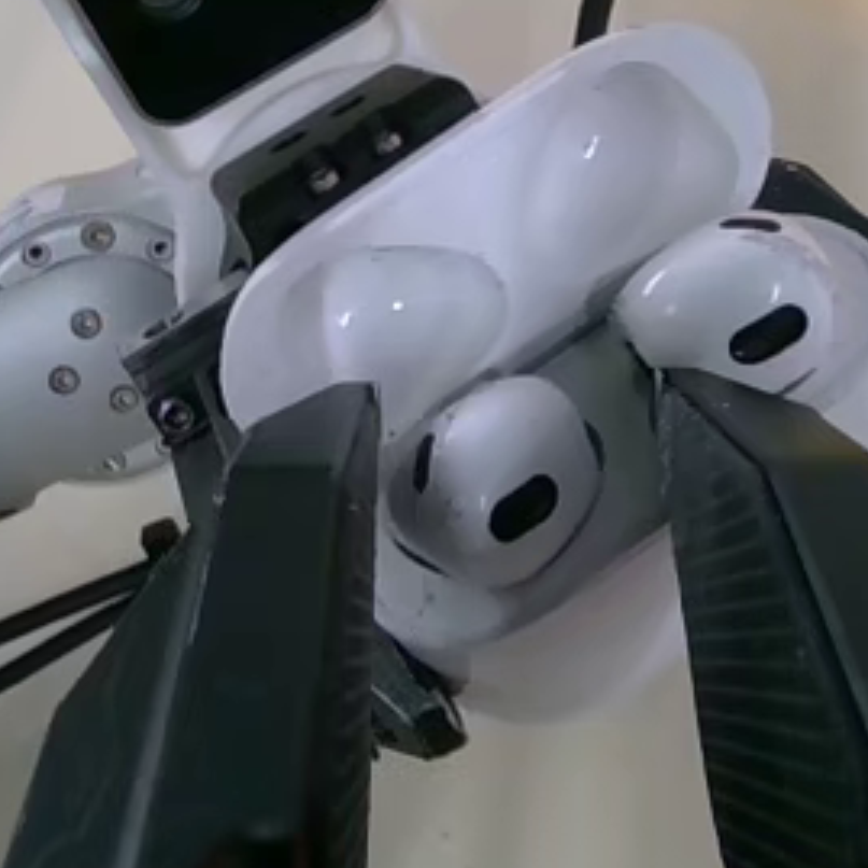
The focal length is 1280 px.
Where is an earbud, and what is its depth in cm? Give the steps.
Location: (498, 479)
Endpoints: (405, 547), (585, 427)
Size in pixels = sqrt((585 - 405)**2 + (547 - 427)**2) = 216 px
Real size ~ 1.9 cm
Depth = focal length * real size / size in pixels = 1280 * 1.9 / 216 = 11.3 cm
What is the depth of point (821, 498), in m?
0.073
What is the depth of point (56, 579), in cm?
28.9
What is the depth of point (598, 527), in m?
0.112
